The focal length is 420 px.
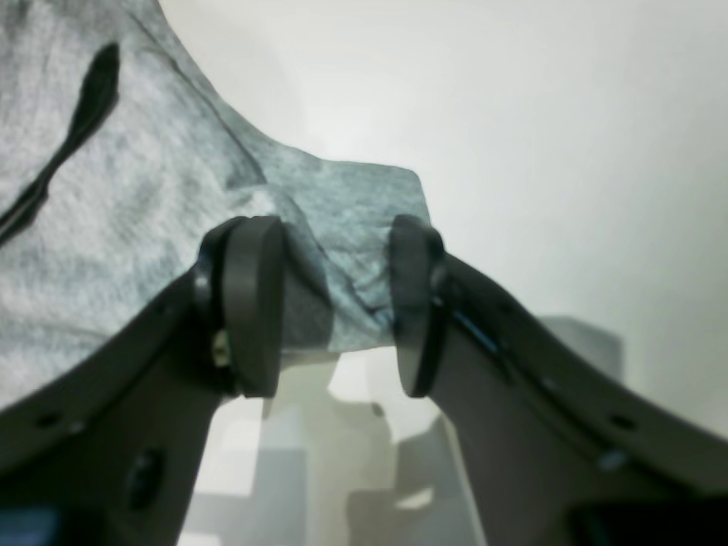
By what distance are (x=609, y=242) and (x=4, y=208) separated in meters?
0.169

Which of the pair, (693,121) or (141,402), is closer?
(141,402)

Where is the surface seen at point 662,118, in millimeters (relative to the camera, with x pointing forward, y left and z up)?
(112, -78, 41)

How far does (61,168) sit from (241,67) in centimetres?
6.0

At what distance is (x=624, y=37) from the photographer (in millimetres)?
112

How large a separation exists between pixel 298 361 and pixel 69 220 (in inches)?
3.04

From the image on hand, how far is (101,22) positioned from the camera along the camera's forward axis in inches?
4.53

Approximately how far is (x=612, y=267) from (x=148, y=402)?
0.114m

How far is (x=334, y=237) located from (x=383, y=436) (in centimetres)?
6.1

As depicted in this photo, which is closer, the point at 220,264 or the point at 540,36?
the point at 220,264

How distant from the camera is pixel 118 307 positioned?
0.116m

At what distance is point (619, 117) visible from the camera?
0.113 meters

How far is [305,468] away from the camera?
0.130 metres

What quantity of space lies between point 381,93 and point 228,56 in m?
0.050

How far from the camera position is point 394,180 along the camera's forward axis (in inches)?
4.75

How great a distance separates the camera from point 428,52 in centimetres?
12.1

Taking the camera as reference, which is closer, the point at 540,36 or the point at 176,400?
the point at 176,400

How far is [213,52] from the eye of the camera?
0.131 m

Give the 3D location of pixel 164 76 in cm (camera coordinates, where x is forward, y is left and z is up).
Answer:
(11.5, 5.5, 5.4)

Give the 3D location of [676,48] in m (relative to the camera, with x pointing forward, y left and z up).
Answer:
(0.110, -0.081, 0.059)

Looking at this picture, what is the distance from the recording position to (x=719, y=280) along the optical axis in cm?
11.1
